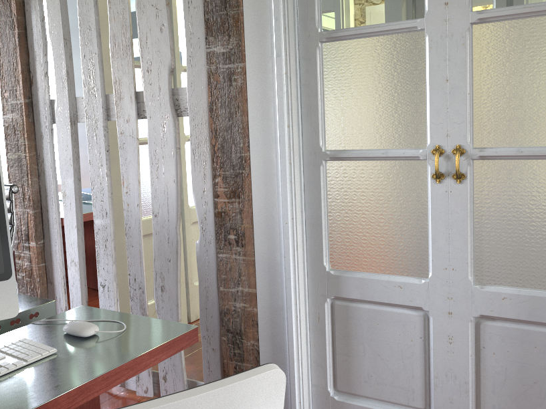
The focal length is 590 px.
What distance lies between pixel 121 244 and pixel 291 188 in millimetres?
1350

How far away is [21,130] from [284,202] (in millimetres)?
1510

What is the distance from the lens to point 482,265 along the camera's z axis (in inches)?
73.9

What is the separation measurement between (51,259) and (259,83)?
1496 mm

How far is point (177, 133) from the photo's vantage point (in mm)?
2422

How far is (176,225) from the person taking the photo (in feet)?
8.15

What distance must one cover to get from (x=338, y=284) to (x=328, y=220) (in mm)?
230

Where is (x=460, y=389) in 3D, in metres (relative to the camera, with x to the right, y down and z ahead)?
(0.61, 0.60, 1.95)

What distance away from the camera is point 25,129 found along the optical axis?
2839 millimetres

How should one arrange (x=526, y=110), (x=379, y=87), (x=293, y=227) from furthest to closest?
(x=293, y=227)
(x=379, y=87)
(x=526, y=110)

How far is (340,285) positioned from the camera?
2.13 m

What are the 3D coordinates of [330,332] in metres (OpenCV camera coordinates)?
(0.21, 0.47, 2.19)

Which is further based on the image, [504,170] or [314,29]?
[314,29]

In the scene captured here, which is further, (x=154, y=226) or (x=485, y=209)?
(x=154, y=226)

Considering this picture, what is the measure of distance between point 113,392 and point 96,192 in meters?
0.96

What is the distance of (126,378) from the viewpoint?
4.24 feet

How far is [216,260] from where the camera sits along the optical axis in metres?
2.40

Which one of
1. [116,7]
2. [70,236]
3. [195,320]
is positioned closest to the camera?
[116,7]

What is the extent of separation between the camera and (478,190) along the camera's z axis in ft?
6.07

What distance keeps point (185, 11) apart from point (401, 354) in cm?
152

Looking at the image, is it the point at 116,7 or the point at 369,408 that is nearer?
the point at 369,408

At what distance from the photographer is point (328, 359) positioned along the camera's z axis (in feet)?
7.23

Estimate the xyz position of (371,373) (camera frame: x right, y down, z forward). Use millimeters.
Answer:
(348, 601, 2128)
